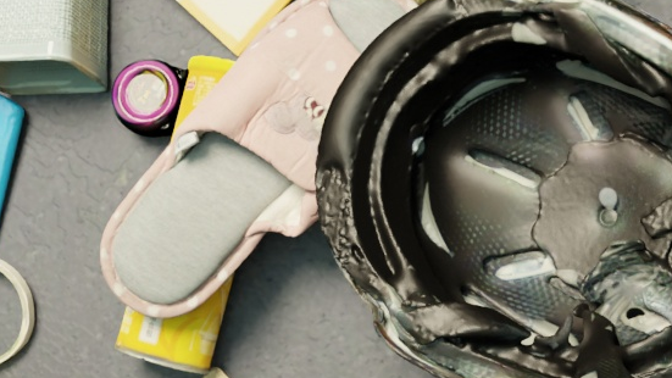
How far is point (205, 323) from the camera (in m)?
0.747
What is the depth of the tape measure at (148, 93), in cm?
82.2
